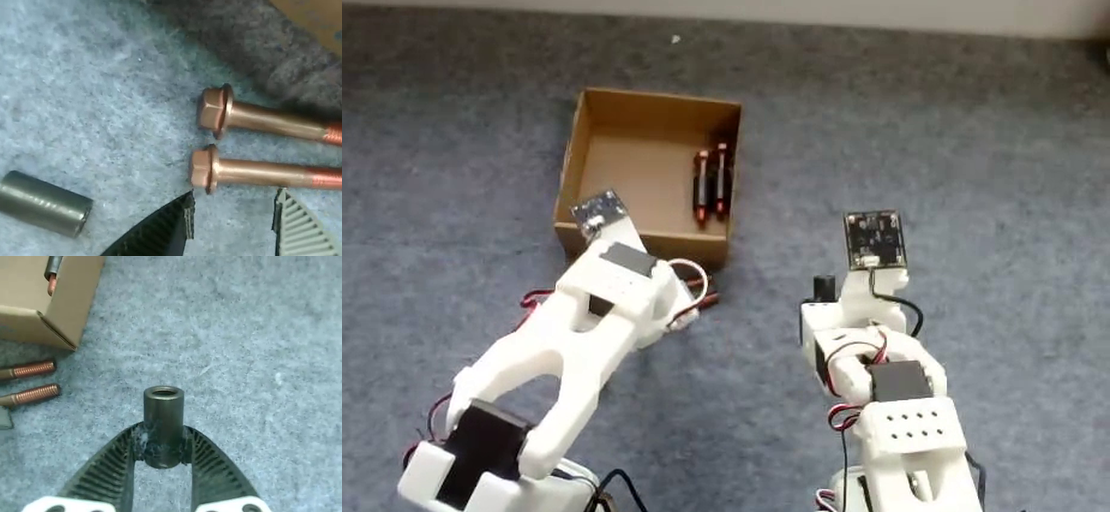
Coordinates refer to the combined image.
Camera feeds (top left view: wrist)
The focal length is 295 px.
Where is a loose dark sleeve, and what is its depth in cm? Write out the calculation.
Pixel: (42, 202)
Opposite edges: (33, 224), (49, 183)
Size in the image = √((49 − 33)² + (224 − 183)²) = 44 px
Physical size ≈ 1.7 cm
Depth = focal length × physical size ÷ size in the image = 295 × 1.7 ÷ 44 = 11.4 cm
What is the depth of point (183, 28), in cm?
10.6
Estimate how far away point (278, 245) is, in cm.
9.3
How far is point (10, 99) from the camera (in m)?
0.114
